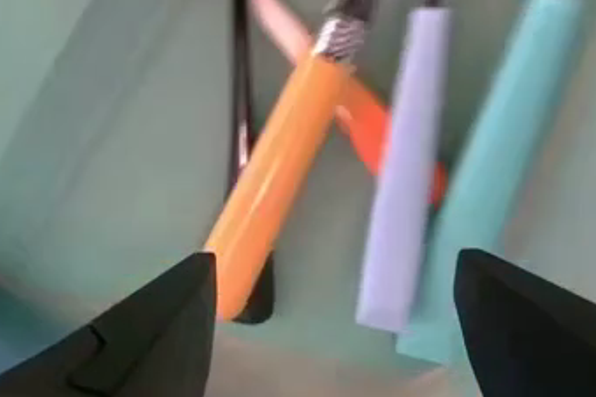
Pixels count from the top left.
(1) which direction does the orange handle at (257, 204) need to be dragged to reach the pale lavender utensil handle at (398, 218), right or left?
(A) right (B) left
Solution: A
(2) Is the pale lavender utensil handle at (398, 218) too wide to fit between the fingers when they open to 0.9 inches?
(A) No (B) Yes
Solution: A
